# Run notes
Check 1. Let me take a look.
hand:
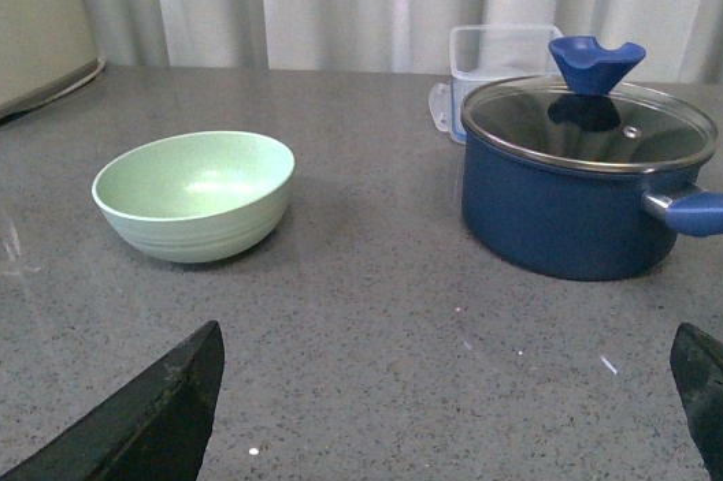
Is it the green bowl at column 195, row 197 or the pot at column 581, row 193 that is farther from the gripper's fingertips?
the green bowl
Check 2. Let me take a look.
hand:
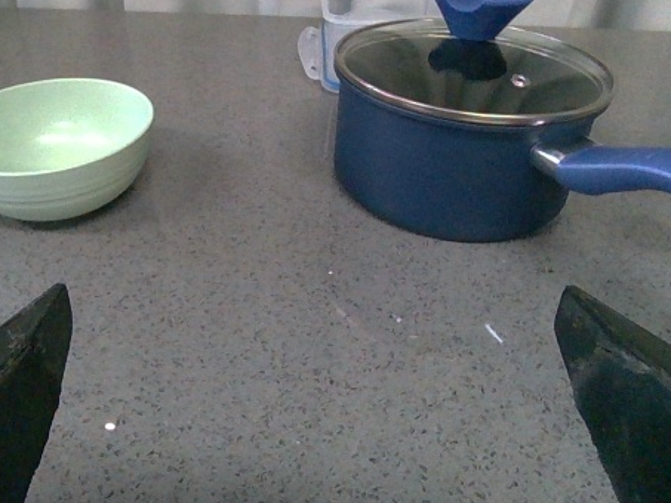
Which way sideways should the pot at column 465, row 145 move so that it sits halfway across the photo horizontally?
left
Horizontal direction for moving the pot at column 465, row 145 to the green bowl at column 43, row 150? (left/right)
left
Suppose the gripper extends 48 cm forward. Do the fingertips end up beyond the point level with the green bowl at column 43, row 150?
yes
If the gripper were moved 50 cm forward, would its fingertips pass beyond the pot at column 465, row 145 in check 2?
yes
